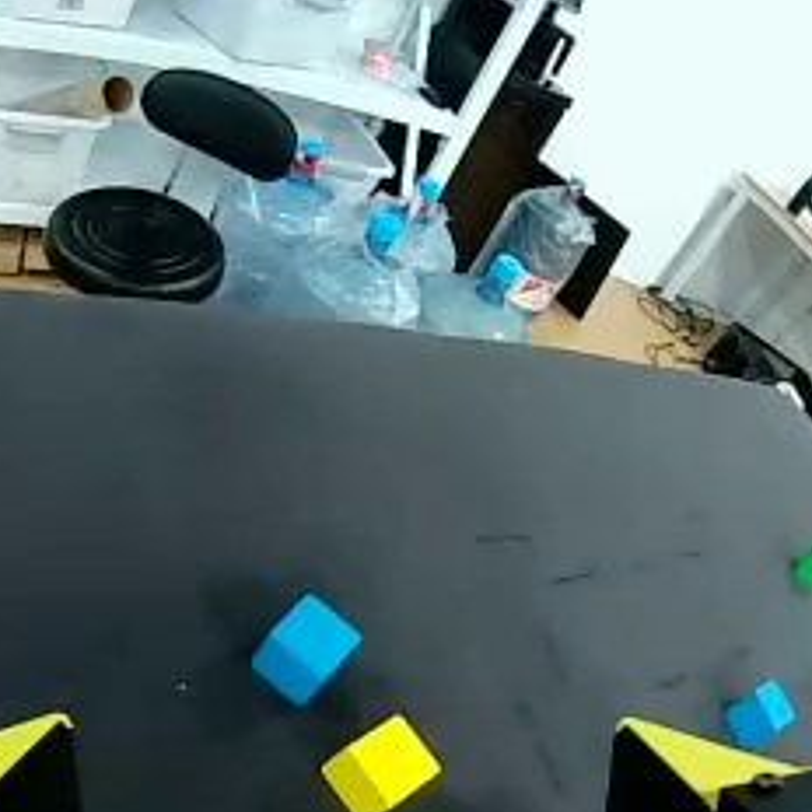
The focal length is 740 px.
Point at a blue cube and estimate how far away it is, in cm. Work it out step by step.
Pixel: (313, 638)
Endpoints: (273, 687), (337, 613)
Size in pixels = √((337 - 273)² + (687 - 613)²) = 98 px
Actual size ≈ 4.1 cm
Distance = focal length × actual size / size in pixels = 740 × 4.1 / 98 = 31.0 cm
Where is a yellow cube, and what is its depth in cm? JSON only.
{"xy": [383, 768], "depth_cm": 26.7}
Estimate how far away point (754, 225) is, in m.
2.647
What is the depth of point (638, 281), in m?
2.773
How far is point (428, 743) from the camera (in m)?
0.315
